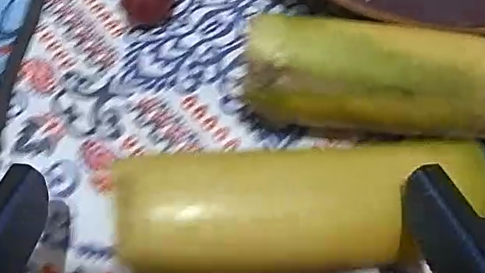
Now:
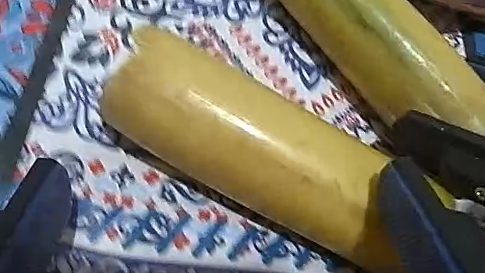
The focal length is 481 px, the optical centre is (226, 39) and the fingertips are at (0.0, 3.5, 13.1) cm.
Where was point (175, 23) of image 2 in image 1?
[124, 103]
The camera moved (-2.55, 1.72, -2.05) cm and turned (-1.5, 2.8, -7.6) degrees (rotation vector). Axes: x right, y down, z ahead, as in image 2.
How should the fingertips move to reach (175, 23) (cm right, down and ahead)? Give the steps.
In image 1: (124, 103)
Lens distortion: small
With the camera's turn undone = (124, 103) rotated by (1.5, -2.8, 7.6) degrees = (93, 75)
Shift in x = 93 - 175 = -82 px
Pixels from centre = 93 - 226 = -133 px
Depth = (focal length * move right - pixels from centre * move ahead) / shift = (481 * (-2.55) - (-133) * (-2.05)) / (-82) = (-1226.55 - 272.65) / (-82) = -1499.2 / (-82) = 18.3 cm
Right of the camera = (x - centre x) * depth / focal length = (175 - 226) * 18.3 / 481 = -1.9 cm
Down from the camera = (y - centre y) * depth / focal length = (23 - 39) * 18.3 / 481 = -0.6 cm
From the fingertips = (right, down, depth) - fingertips = (-1.9, -0.6, 18.3) - (0.0, 3.5, 13.1) = (-1.9, -4.1, 5.2) cm
Between the fingers? no
